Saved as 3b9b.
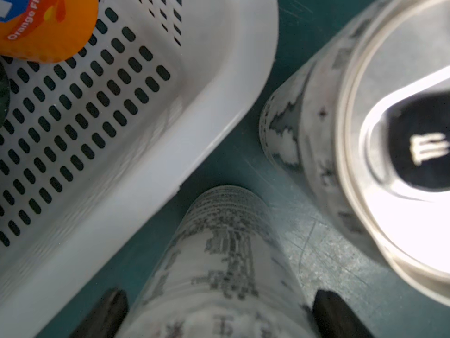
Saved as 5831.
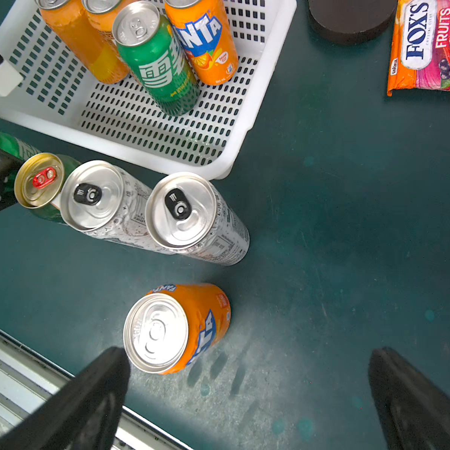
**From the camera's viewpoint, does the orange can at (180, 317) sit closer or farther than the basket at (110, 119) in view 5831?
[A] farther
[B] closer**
B

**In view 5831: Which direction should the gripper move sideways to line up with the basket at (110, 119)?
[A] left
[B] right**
A

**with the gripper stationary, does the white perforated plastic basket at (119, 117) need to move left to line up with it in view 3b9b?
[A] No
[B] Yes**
A

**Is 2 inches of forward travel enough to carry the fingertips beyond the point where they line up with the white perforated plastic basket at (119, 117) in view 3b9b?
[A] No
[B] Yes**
A

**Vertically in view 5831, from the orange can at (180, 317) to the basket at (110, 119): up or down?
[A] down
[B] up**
B

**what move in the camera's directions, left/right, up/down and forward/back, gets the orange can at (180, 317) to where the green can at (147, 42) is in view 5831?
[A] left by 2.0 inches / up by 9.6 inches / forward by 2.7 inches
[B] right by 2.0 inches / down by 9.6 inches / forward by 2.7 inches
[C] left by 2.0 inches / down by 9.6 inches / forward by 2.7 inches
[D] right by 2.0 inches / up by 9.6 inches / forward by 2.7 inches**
A

